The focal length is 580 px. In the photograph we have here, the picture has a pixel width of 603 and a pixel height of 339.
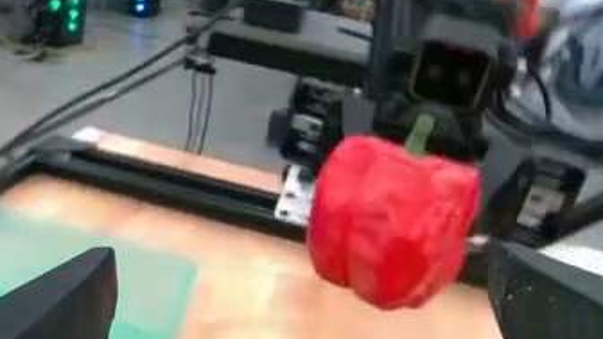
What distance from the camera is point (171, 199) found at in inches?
25.43

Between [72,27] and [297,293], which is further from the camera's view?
[72,27]

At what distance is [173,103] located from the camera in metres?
3.787

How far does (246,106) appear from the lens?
12.809ft

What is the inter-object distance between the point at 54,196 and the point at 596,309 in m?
0.609

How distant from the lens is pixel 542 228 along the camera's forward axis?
37.8 cm

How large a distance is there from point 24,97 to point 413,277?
364.4cm

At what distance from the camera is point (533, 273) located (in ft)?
0.313

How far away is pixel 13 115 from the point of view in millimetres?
3139

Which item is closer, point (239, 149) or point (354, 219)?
point (354, 219)

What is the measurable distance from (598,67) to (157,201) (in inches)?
187.83

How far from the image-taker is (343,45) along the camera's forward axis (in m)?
1.085

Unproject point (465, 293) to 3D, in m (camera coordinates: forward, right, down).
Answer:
(0.621, 0.168, 0.128)

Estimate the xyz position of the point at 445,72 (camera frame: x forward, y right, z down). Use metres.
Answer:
(0.374, 0.089, -0.061)

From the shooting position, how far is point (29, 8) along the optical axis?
4.541m

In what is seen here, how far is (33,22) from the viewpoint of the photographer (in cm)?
457.4

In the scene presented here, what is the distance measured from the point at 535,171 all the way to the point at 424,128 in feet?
0.223

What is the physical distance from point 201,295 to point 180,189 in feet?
0.610

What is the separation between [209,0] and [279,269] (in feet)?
2.281

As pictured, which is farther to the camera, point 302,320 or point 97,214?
point 97,214

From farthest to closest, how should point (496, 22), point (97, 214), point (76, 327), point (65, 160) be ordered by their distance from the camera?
point (65, 160)
point (97, 214)
point (496, 22)
point (76, 327)

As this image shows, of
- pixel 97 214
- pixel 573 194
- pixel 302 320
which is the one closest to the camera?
pixel 573 194

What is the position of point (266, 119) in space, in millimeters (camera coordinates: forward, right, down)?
(3819, -239, -330)
